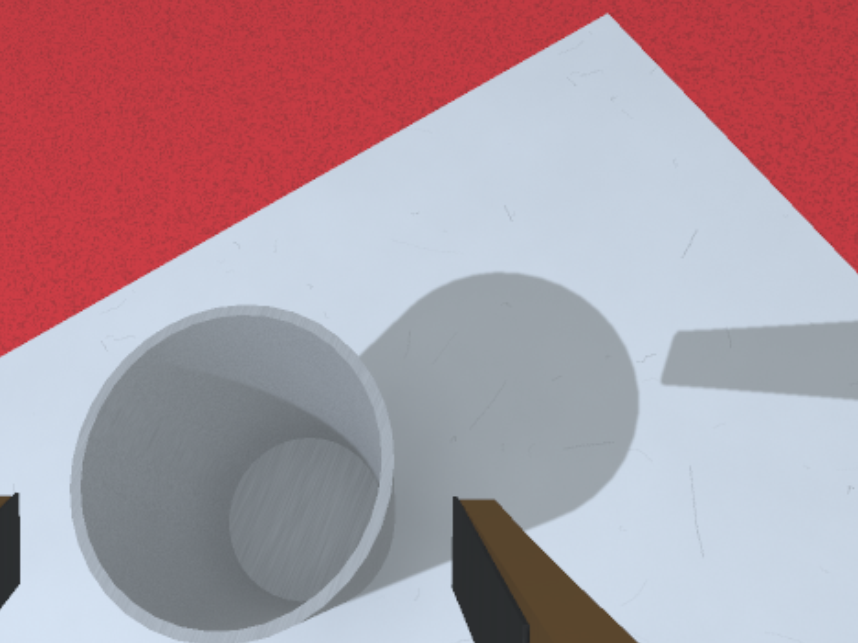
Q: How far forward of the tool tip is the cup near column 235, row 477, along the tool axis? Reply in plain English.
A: The along-axis distance from the fingertips to the cup near column 235, row 477 works out to 15.8 centimeters.
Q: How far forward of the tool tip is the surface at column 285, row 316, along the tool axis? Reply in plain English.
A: The along-axis distance from the fingertips to the surface at column 285, row 316 works out to 9.4 centimeters.
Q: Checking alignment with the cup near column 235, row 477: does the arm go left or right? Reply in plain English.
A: To bring the tool in line with the cup near column 235, row 477, nudge it left.
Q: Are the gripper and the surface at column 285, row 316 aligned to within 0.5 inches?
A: no
